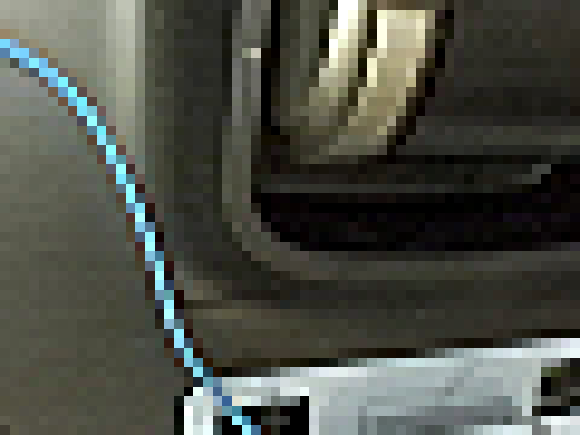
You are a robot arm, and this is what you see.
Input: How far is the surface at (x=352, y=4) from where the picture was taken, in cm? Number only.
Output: 24.9
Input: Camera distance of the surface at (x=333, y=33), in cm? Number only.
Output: 25.5
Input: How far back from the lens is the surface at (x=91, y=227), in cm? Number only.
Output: 31.8
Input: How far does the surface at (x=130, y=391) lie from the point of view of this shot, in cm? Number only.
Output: 33.8
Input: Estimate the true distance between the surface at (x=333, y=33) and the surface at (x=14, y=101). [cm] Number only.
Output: 11.4
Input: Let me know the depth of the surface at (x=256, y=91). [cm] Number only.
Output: 29.7
